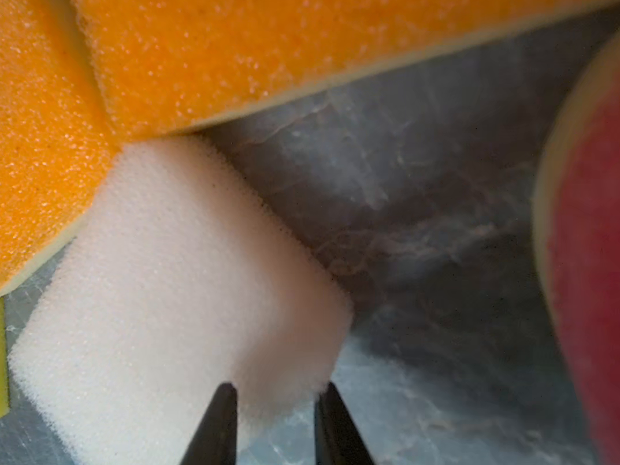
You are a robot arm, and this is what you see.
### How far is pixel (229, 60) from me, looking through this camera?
Pixel (229, 60) has a depth from the camera of 7.7 cm.

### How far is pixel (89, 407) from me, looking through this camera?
Pixel (89, 407) has a depth from the camera of 11.4 cm.

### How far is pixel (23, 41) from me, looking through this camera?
Pixel (23, 41) has a depth from the camera of 9.3 cm.

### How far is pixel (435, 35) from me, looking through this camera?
Pixel (435, 35) has a depth from the camera of 6.4 cm.

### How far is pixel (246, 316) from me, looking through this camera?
Pixel (246, 316) has a depth from the camera of 9.1 cm.

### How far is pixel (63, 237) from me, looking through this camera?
Pixel (63, 237) has a depth from the camera of 11.5 cm.

